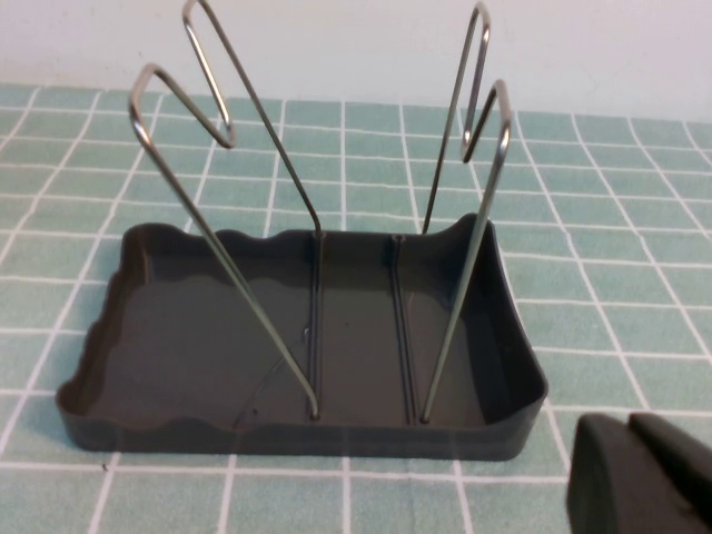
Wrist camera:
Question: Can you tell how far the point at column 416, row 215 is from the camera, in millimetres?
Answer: It's roughly 486 millimetres from the lens.

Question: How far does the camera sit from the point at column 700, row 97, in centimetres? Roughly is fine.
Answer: Looks like 63 centimetres.

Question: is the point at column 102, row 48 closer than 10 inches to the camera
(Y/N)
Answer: N

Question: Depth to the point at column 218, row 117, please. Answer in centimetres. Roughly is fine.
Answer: Looks like 56 centimetres.

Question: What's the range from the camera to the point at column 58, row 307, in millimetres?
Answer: Looks like 364 millimetres.

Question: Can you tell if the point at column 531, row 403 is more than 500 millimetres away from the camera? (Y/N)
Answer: N

